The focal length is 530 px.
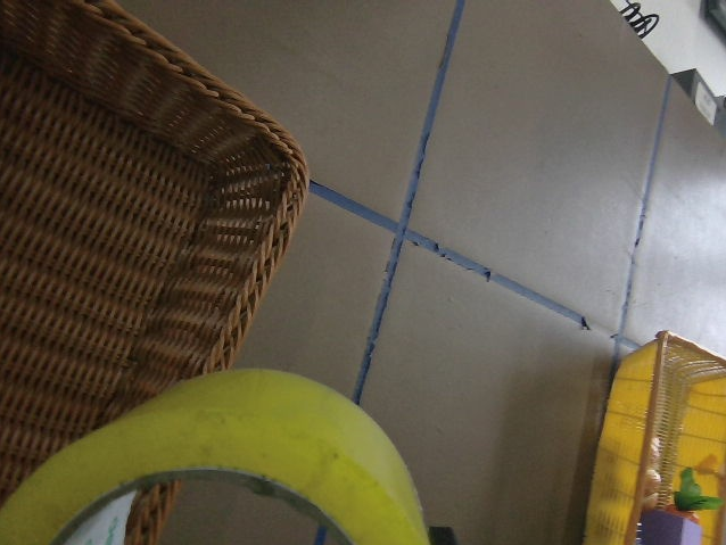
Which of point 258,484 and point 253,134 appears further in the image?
point 253,134

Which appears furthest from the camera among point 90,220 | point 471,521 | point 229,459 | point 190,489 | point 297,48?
point 471,521

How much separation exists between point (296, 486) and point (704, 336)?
790 millimetres

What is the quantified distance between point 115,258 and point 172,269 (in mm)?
34

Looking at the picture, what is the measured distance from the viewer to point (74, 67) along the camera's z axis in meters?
0.296

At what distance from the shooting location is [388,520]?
115 millimetres

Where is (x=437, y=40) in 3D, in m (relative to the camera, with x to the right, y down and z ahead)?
(0.066, -0.205, 0.469)

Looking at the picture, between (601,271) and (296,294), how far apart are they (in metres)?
0.382

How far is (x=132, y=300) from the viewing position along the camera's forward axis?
1.076ft

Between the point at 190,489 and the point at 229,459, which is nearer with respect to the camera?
the point at 229,459

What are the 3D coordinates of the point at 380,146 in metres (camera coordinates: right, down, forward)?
(0.015, -0.104, 0.437)

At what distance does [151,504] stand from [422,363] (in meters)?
0.248

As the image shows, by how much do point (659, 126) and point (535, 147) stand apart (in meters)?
0.245

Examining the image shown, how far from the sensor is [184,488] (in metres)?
0.348

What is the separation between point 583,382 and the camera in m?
0.584

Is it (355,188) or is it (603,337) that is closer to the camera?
(355,188)

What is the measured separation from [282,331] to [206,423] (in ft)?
0.902

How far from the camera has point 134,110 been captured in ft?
1.048

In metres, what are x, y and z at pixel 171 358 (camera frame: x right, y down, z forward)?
(-0.112, 0.050, 0.308)

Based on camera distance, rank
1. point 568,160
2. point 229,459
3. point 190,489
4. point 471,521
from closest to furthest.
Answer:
point 229,459, point 190,489, point 471,521, point 568,160

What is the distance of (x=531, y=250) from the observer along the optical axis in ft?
1.763

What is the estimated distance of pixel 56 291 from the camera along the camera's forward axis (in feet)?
1.002

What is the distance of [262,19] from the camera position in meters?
0.381
